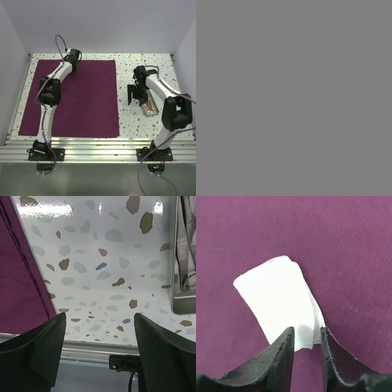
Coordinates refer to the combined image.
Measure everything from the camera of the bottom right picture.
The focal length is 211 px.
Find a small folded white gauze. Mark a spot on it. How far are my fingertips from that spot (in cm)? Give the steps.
Where the fingertips would meet: pixel (307, 330), depth ≈ 14.8 cm
Small folded white gauze: pixel (281, 299), depth ≈ 16.0 cm
Ahead = object depth - fingertip depth = 16.0 - 14.8 = 1.2 cm
Right of the fingertips ≈ -2.1 cm
Down from the fingertips ≈ -2.1 cm
Distance = sqrt(ahead^2 + right^2 + down^2) = sqrt(1.2^2 + (-2.1)^2 + (-2.1)^2) = 3.2 cm
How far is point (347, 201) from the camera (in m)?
0.15
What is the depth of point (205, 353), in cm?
18.6
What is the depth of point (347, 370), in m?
0.08
